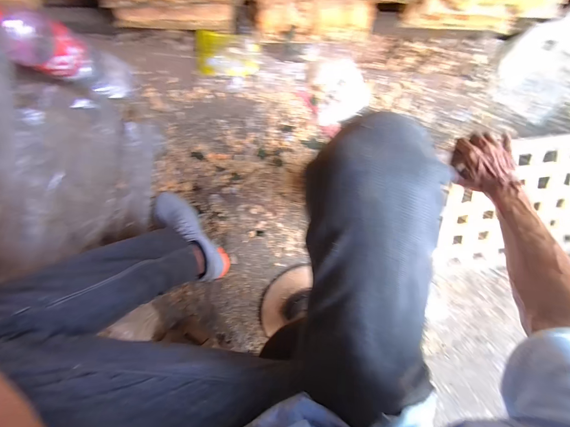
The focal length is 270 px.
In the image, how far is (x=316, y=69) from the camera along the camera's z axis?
0.630m

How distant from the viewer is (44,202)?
1.576 ft

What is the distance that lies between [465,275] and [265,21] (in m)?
0.846

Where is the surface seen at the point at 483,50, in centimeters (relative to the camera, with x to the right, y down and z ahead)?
(49.5, -40.5, 64.5)

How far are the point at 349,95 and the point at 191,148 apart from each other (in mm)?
422

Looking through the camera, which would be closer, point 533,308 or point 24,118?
point 533,308

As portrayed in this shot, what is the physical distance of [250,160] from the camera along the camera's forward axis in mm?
703

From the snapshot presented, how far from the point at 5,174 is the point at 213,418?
0.469m

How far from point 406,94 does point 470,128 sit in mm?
201

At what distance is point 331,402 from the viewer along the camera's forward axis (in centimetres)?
33.1

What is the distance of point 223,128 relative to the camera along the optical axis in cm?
67.6

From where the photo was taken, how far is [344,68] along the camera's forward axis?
62.9 centimetres

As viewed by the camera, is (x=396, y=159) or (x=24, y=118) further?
(x=24, y=118)

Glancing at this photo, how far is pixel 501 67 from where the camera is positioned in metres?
0.661

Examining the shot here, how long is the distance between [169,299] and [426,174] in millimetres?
827

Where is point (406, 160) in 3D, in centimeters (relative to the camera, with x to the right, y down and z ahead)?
(7.9, -3.5, 17.2)

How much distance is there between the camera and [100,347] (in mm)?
330

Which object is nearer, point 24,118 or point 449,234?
point 24,118

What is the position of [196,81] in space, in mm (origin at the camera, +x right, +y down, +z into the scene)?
(-216, -324, 649)

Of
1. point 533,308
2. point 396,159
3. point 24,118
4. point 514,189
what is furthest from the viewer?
point 514,189

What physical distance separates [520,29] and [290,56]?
54.6 centimetres

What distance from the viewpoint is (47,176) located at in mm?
478

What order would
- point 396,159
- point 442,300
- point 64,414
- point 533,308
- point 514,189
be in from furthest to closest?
point 442,300
point 514,189
point 533,308
point 64,414
point 396,159
